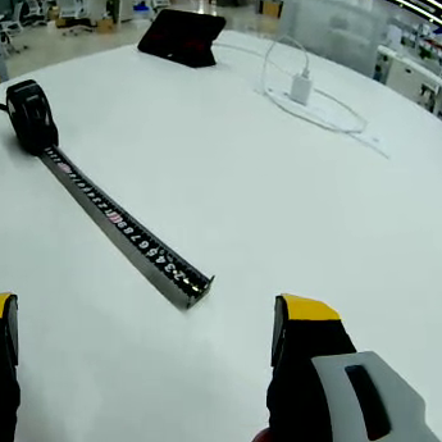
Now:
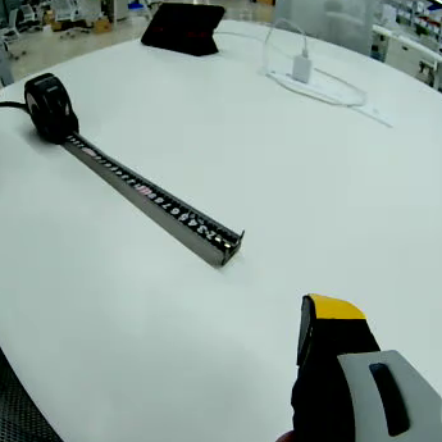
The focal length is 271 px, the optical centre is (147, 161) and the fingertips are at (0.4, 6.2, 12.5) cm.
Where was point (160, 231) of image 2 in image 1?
[127, 264]
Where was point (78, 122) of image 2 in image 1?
[58, 133]
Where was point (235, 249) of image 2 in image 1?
[202, 293]
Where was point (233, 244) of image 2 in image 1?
[202, 287]
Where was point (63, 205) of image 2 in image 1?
[33, 224]
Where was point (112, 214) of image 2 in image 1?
[81, 238]
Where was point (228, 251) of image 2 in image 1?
[194, 296]
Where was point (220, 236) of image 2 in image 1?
[188, 277]
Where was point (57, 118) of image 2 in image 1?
[34, 129]
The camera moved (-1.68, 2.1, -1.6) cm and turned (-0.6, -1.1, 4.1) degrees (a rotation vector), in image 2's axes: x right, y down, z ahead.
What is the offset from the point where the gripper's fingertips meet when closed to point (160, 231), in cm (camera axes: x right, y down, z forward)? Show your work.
In image 1: (127, 264)
Lens distortion: too large to triangulate
Depth ≈ 21.3 cm
Right of the camera = (x - centre x) × depth / focal length = (160 - 147) × 21.3 / 271 = 1.0 cm
Down from the camera = (y - centre y) × depth / focal length = (231 - 161) × 21.3 / 271 = 5.5 cm
Offset = (right, down, depth) - fingertips = (1.0, 5.5, 21.3) - (0.4, 6.2, 12.5) = (0.6, -0.7, 8.8) cm
If I closed now, would that point be between the fingertips? no
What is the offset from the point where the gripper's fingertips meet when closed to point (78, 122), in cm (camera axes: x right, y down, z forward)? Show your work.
In image 1: (58, 133)
Lens distortion: too large to triangulate
Depth ≈ 34.5 cm
Right of the camera ≈ -9.0 cm
Down from the camera ≈ -5.2 cm
Offset = (right, down, depth) - fingertips = (-9.0, -5.2, 34.5) - (0.4, 6.2, 12.5) = (-9.4, -11.4, 22.0) cm
If I closed now, would that point be between the fingertips? no
